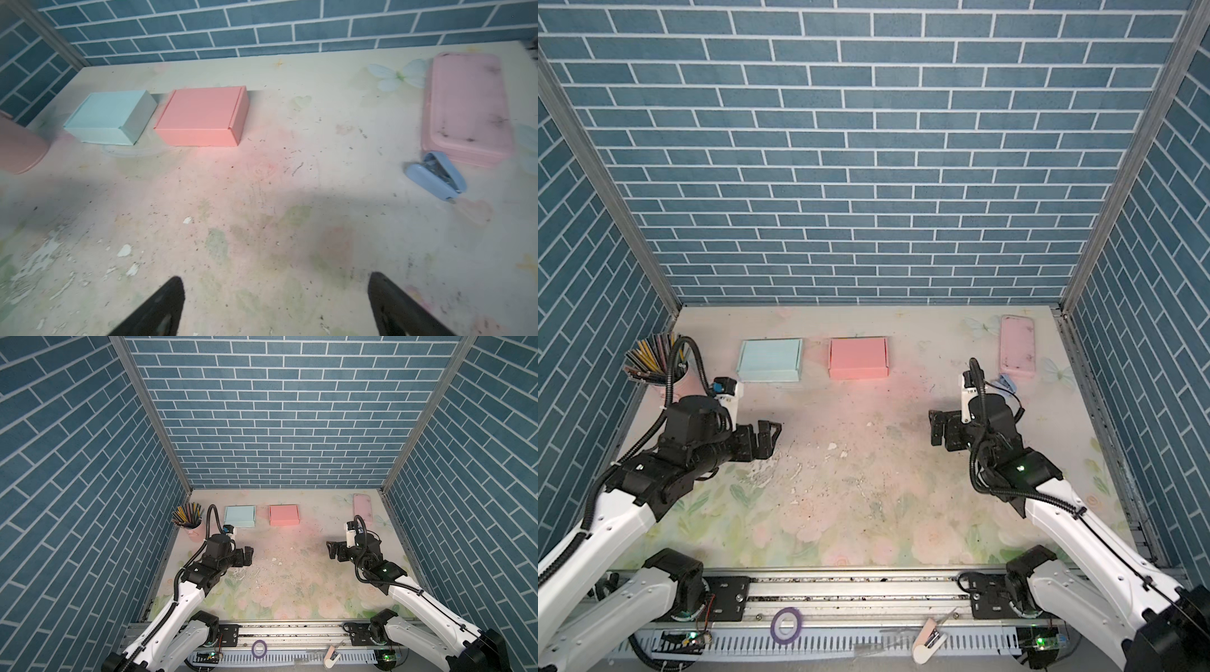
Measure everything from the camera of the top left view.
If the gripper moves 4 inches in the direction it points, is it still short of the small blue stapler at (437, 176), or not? yes
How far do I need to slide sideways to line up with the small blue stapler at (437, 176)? right 20.7 centimeters
